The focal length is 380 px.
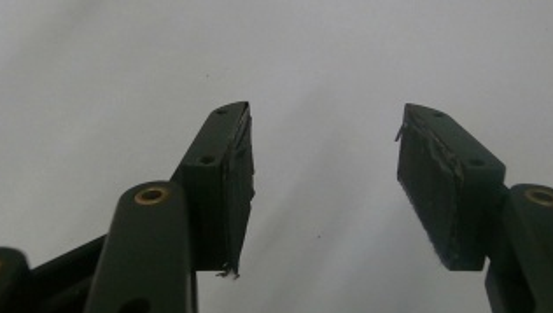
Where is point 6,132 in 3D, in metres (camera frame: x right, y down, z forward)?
(-0.117, -0.011, 0.172)

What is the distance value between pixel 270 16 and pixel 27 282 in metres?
0.150

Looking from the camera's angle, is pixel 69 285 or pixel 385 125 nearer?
pixel 69 285

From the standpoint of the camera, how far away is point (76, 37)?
7.19 inches

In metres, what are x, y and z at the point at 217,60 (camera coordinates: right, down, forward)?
(-0.027, -0.044, 0.175)

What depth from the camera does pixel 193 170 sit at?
0.260ft

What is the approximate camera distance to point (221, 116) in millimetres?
101

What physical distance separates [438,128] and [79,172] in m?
0.144

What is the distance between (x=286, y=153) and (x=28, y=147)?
110 mm

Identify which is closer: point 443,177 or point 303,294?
point 443,177

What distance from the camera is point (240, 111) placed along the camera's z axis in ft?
0.336

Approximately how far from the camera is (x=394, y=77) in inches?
6.63

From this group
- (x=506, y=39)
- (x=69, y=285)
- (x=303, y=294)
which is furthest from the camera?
(x=506, y=39)

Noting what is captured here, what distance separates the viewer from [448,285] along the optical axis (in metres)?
0.145

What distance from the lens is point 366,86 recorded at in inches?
6.62

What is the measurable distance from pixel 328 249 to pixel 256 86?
7.7 centimetres

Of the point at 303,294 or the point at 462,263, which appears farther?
the point at 303,294

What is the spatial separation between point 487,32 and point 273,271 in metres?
0.147

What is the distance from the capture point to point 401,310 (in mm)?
144

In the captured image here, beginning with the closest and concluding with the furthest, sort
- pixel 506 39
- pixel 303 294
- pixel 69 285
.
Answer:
1. pixel 69 285
2. pixel 303 294
3. pixel 506 39

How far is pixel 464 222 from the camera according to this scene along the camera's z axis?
78 mm

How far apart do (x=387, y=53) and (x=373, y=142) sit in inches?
1.74

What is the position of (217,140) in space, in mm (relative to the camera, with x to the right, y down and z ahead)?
(-13, -4, 88)
